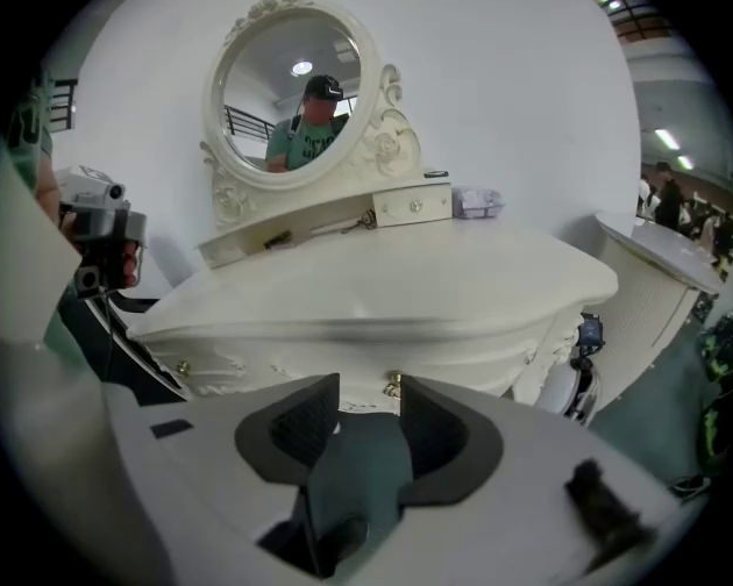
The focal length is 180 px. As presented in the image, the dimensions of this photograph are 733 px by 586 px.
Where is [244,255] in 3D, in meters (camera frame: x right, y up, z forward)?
(-0.354, 0.109, 0.447)

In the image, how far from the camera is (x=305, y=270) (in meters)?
0.263

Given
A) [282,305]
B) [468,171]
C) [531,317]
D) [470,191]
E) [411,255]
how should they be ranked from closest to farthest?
[531,317], [282,305], [411,255], [470,191], [468,171]

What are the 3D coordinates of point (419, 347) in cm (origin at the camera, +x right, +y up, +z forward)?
(4.3, -4.4, 13.7)

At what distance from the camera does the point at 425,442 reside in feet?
0.249

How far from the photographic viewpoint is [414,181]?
31.5 centimetres

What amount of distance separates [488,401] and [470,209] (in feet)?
1.237

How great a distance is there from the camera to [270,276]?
0.899 ft

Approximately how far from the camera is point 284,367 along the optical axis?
0.708ft

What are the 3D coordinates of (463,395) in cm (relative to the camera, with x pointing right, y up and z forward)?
(4.8, -5.1, 7.3)

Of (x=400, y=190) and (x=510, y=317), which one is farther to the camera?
(x=400, y=190)

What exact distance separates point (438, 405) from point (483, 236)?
27.7cm

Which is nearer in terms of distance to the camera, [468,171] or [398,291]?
[398,291]

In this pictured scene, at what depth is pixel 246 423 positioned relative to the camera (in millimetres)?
51

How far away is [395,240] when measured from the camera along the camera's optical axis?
298 mm

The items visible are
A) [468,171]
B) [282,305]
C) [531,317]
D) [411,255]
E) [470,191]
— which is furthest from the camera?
[468,171]

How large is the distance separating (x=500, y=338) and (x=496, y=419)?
89 mm

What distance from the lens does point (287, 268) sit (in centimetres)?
28.8

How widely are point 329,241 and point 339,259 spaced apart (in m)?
0.135

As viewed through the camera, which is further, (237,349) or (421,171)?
(421,171)

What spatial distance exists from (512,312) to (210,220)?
82.7 centimetres

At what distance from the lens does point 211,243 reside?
407 millimetres

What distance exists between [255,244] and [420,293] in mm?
492
